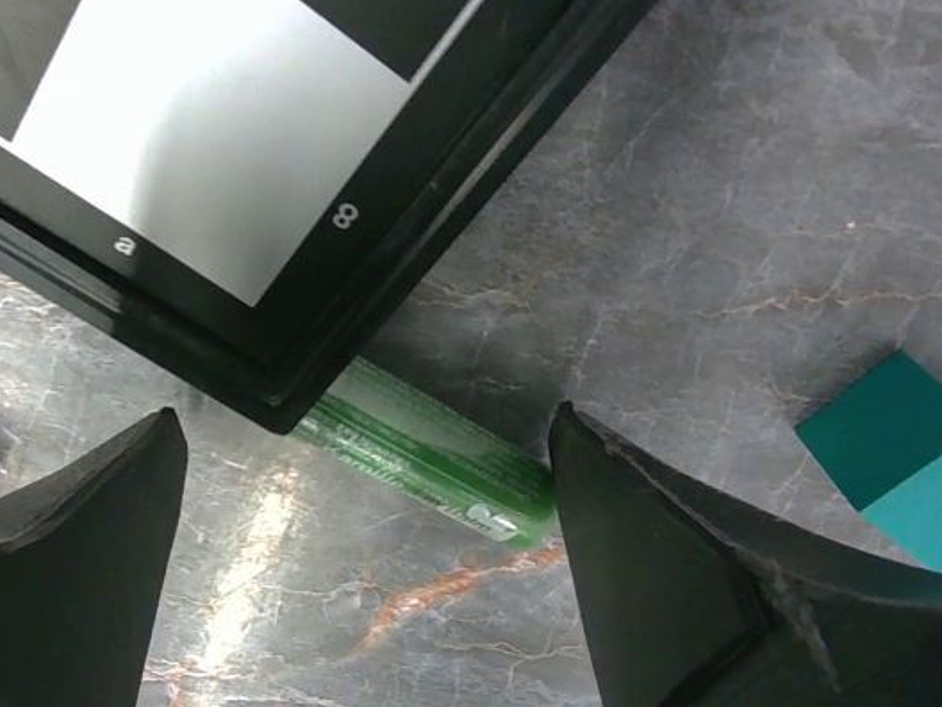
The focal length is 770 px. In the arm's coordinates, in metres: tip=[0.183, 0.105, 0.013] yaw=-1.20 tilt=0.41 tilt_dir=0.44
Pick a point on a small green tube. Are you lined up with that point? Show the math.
Small green tube: pixel (375, 422)
Where the gripper would land: (366, 426)
Offset right in the image ≈ 0.002 m
Offset up in the image ≈ 0.007 m
Image right, in the arm's axes = (cos(yaw), sin(yaw)) = (cos(-1.20), sin(-1.20)) = (0.362, -0.932)
Image up, in the arm's axes = (-sin(yaw), cos(yaw)) = (0.932, 0.362)
Move = offset right * image right + offset up * image up = 0.002 * (0.362, -0.932) + 0.007 * (0.932, 0.362) = (0.007, 0.001) m
Goal = tip + move = (0.183, 0.105) + (0.007, 0.001) = (0.190, 0.106) m
Length of the move = sqrt(0.007^2 + 0.001^2) = 0.007 m
Lined up (within 0.02 m)? 0.007 < 0.02, so yes
